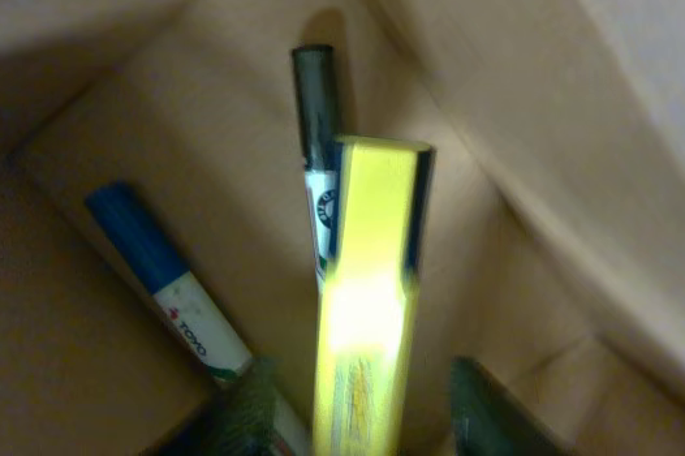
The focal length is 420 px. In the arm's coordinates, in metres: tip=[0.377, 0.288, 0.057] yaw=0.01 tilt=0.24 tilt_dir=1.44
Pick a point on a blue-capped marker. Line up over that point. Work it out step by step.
Blue-capped marker: at (130, 228)
Going straight down, the gripper lands at: (358, 281)
Error right in the image ≈ -0.077 m
Error up in the image ≈ 0.023 m
Image right, in the arm's axes = (cos(yaw), sin(yaw)) = (cos(0.01), sin(0.01)) = (1.000, 0.010)
Image up, in the arm's axes = (-sin(yaw), cos(yaw)) = (-0.010, 1.000)
Move = error right × image right + error up × image up = -0.077 × (1.000, 0.010) + 0.023 × (-0.010, 1.000) = (-0.077, 0.022) m
Target = tip + move = (0.377, 0.288) + (-0.077, 0.022) = (0.300, 0.310) m
Length of the move = √((-0.077)² + 0.022²) = 0.080 m
Lined up before the move (within 0.02 m)? 0.080 ≥ 0.02, so no
